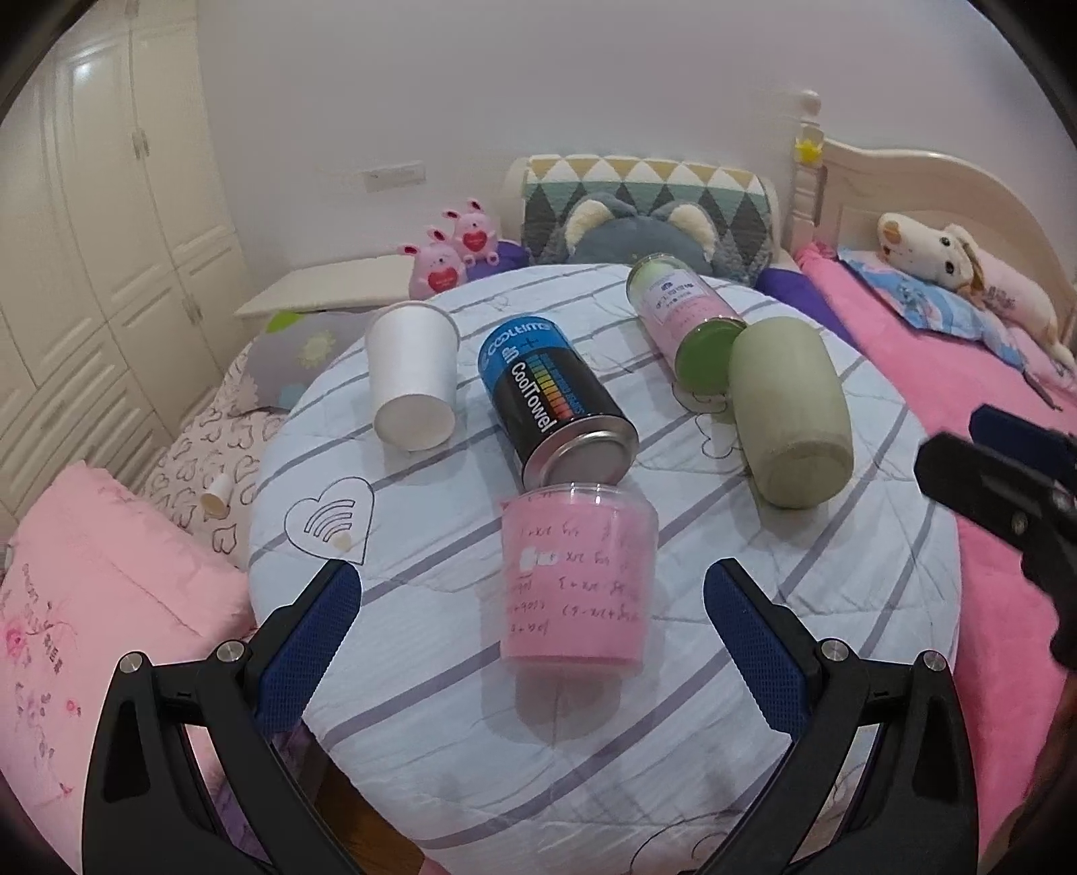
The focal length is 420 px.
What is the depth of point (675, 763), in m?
0.12
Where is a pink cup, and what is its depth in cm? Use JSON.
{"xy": [579, 579], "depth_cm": 13.8}
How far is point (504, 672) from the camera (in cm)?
16.0
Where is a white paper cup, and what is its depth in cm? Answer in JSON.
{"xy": [412, 384], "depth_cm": 23.6}
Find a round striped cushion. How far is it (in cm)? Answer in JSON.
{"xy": [696, 718], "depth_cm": 13.5}
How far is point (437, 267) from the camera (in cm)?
69.1
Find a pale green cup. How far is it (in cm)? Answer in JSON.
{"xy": [788, 411], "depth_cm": 18.7}
